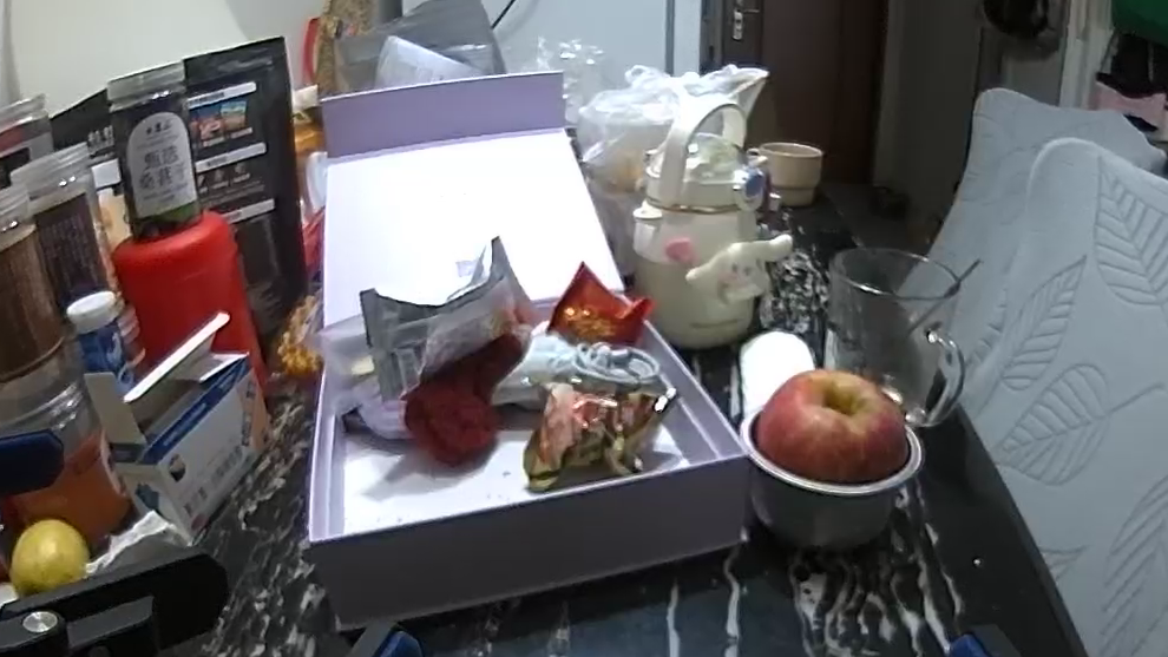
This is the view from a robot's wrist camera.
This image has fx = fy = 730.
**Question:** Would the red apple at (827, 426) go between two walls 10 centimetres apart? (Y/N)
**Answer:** Y.

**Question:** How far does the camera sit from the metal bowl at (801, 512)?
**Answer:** Estimated at 36.2 centimetres.

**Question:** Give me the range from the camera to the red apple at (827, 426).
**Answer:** Looks like 34.7 centimetres.

